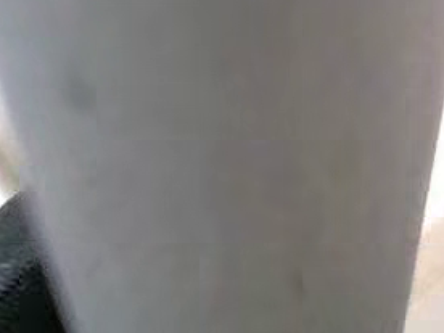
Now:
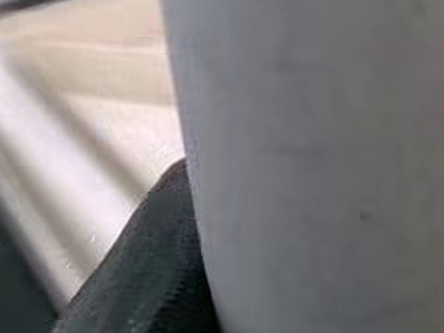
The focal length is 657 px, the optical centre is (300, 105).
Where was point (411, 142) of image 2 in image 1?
[231, 267]
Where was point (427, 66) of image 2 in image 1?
[253, 207]
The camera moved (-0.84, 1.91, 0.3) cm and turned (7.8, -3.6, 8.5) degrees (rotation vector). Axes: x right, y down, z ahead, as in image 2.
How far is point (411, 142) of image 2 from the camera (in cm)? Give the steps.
In image 1: (231, 267)
Lens distortion: small
With the camera's turn undone = (231, 267) rotated by (-7.8, 3.6, -8.5) degrees = (303, 371)
Disparity in y = 371 - 142 = 229 px
Pixels from centre = 371 - 105 = 266 px
Depth = (focal length * move down - pixels from centre * move ahead) / disparity = (657 * 1.91 - 266 * 0.3) / 229 = (1254.87 - 79.8) / 229 = 1175.07 / 229 = 5.1 cm
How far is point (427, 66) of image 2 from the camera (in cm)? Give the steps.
In image 1: (253, 207)
Lens distortion: small
With the camera's turn undone = (253, 207) rotated by (-7.8, 3.6, -8.5) degrees = (316, 304)
Disparity in y = 304 - 66 = 238 px
Pixels from centre = 304 - 105 = 199 px
Depth = (focal length * move down - pixels from centre * move ahead) / disparity = (657 * 1.91 - 199 * 0.3) / 238 = (1254.87 - 59.7) / 238 = 1195.17 / 238 = 5.0 cm
